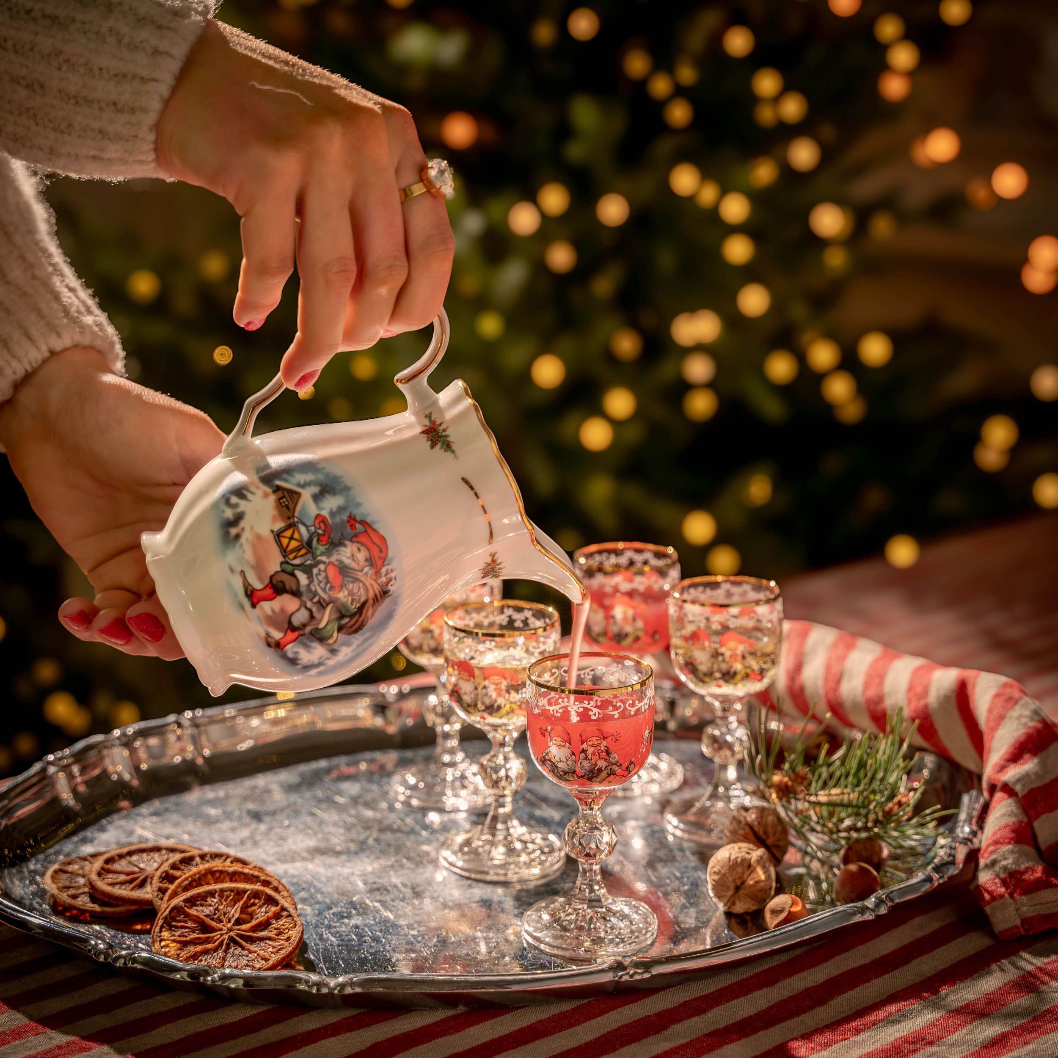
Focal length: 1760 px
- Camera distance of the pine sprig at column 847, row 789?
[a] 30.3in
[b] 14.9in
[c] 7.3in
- [a]
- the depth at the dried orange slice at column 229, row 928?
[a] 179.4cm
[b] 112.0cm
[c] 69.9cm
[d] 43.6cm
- [c]
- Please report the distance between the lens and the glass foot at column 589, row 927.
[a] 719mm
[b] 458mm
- [a]
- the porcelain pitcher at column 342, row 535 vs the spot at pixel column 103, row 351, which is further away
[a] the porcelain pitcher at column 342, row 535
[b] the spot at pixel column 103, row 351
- [b]
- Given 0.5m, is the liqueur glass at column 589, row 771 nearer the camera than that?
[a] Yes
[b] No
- [b]
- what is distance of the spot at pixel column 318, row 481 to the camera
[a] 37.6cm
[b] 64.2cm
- [b]
